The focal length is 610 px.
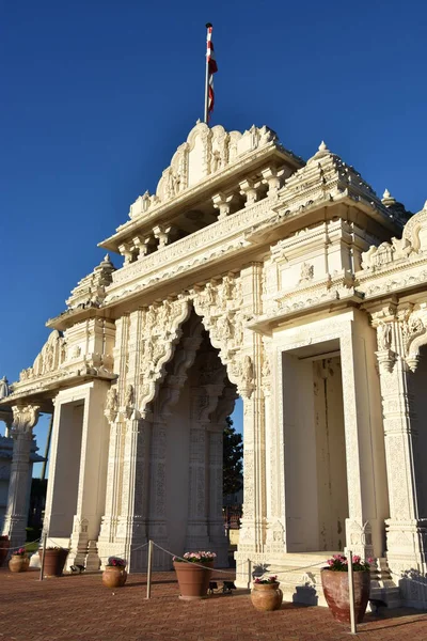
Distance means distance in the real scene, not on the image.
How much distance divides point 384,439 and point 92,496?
921 centimetres

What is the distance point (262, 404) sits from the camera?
13.4m

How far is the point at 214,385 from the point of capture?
18734 mm

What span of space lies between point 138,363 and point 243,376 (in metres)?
4.74

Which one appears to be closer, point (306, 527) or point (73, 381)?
point (306, 527)

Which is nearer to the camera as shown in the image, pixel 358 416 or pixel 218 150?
pixel 358 416

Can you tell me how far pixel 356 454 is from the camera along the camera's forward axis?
10555mm

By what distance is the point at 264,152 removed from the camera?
579 inches

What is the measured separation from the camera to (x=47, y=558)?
1507 cm

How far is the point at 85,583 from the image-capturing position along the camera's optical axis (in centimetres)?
1370

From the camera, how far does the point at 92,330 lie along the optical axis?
18.7 metres

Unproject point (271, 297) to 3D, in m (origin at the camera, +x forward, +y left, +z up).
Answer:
(13.05, -1.24, 0.49)

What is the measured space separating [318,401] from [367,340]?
83.0 inches

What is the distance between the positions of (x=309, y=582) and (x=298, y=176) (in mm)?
8252

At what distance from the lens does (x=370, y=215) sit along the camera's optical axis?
12.8m

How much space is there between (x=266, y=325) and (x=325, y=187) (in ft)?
10.3

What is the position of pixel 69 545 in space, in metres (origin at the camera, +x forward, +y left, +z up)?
(16.86, 3.96, -6.21)

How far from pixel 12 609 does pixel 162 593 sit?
120 inches

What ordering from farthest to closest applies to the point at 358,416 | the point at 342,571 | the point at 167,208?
the point at 167,208, the point at 358,416, the point at 342,571

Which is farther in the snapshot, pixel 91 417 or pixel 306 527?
pixel 91 417

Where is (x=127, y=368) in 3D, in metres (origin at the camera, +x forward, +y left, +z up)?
(17.80, 2.50, -1.38)

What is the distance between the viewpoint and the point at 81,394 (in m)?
18.0

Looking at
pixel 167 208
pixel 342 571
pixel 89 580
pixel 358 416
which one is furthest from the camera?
pixel 167 208
